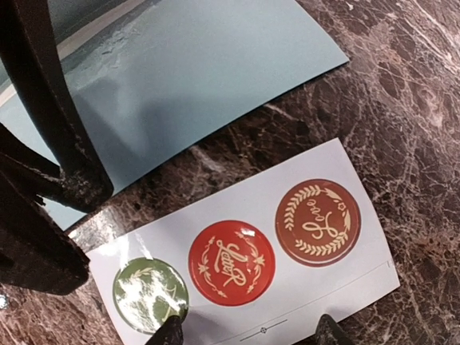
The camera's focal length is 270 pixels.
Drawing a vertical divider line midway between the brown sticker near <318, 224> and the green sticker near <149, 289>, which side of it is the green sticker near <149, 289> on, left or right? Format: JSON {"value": "left"}
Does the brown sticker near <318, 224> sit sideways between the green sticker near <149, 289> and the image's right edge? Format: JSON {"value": "yes"}
